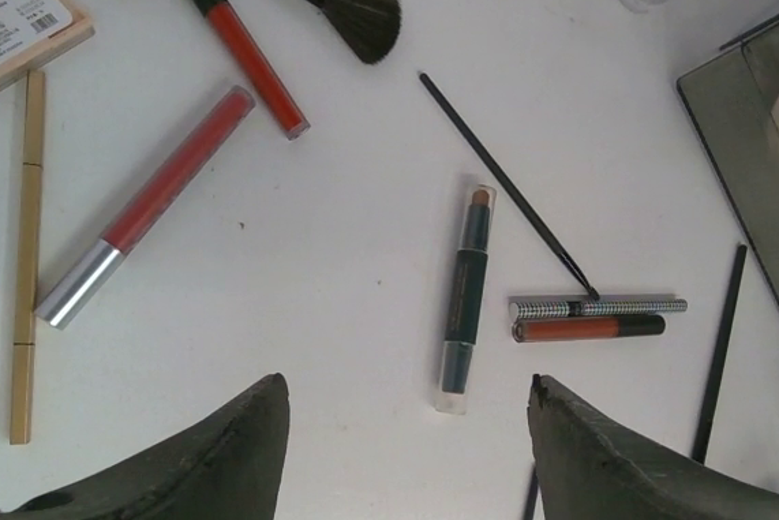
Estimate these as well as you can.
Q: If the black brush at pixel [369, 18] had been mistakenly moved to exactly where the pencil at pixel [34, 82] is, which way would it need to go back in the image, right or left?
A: Right
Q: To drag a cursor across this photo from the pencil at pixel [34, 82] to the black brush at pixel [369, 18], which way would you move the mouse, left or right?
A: Right
